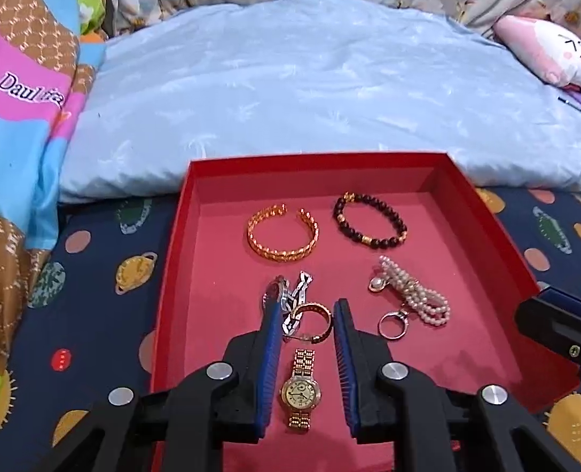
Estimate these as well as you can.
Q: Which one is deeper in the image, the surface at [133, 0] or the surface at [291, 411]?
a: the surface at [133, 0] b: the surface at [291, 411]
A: a
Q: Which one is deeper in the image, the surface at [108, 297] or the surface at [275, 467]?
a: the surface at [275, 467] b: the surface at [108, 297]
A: b
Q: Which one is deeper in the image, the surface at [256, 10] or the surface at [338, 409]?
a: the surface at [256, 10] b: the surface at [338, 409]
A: a
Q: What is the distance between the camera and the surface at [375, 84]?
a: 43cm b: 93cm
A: a
